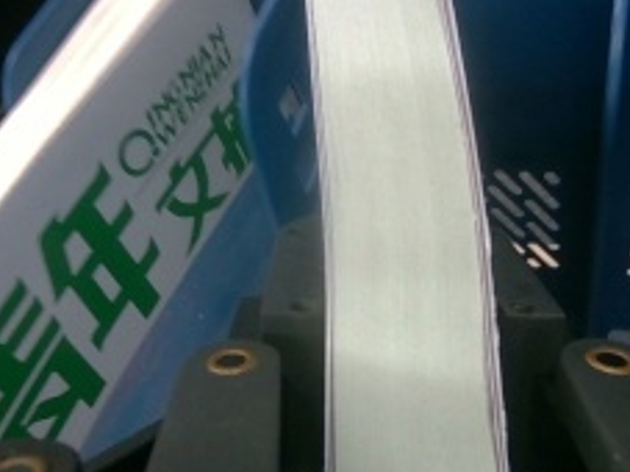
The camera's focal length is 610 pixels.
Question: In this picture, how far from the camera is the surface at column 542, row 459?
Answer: 76 mm.

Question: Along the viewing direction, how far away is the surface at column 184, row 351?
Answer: 233 mm.

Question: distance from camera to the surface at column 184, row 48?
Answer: 200 mm.

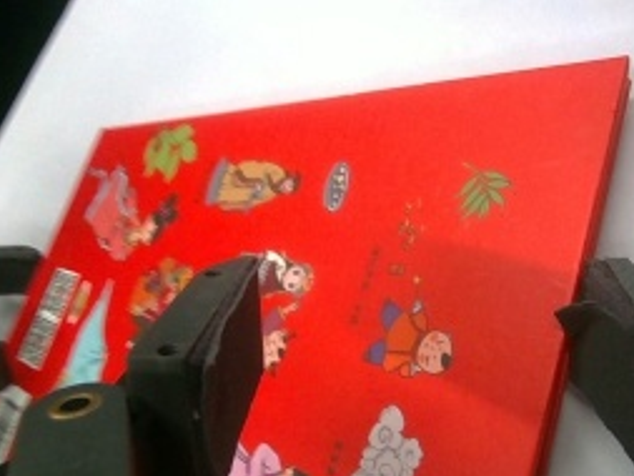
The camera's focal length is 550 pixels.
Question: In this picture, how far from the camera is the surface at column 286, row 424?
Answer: 123 mm.

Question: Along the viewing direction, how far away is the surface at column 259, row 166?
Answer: 184 mm.

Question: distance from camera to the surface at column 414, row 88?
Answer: 146 mm.

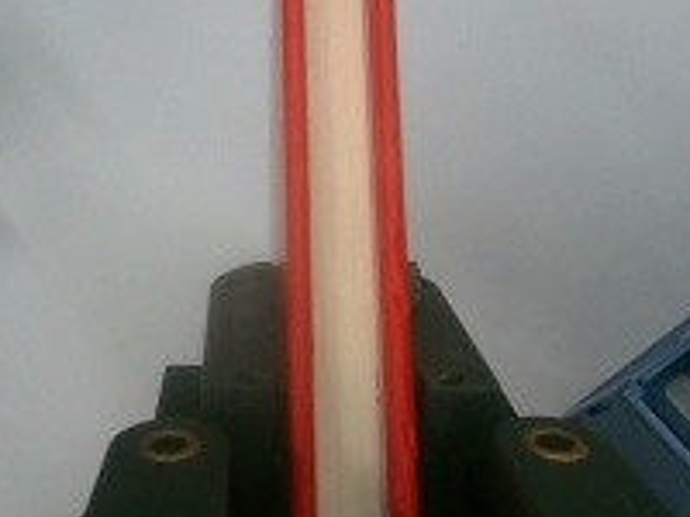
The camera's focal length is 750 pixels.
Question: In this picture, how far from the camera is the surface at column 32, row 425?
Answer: 329 mm.

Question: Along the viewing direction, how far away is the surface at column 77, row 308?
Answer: 347 mm.

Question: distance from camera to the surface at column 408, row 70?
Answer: 380 mm.

